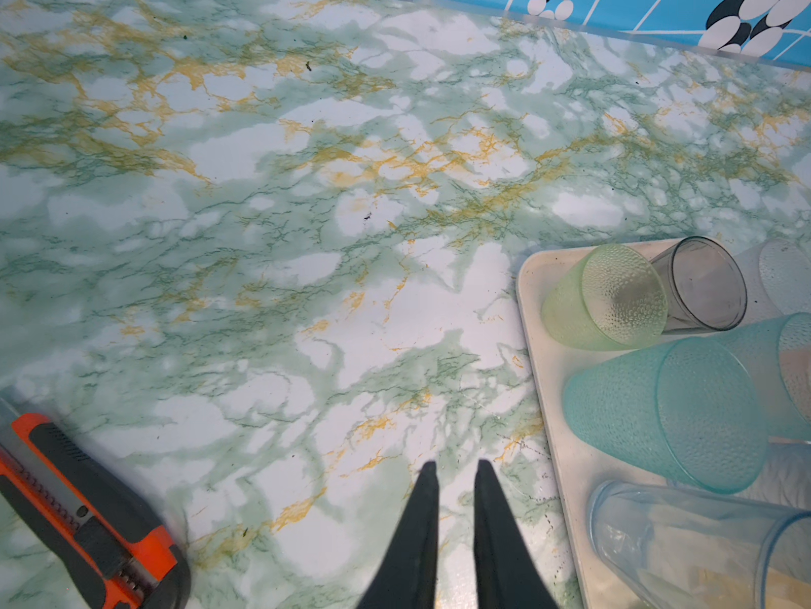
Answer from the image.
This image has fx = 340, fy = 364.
**Gripper needs to face the orange utility knife located at (111, 542). What's the shift across and up/down?**
Left: 19.0cm and down: 11.8cm.

**What's the z-distance of the orange utility knife located at (111, 542) from the camera?**
Approx. 19.0cm.

**Which way is the tray located at (584, 466), left or right of the gripper jaws?**
Right.

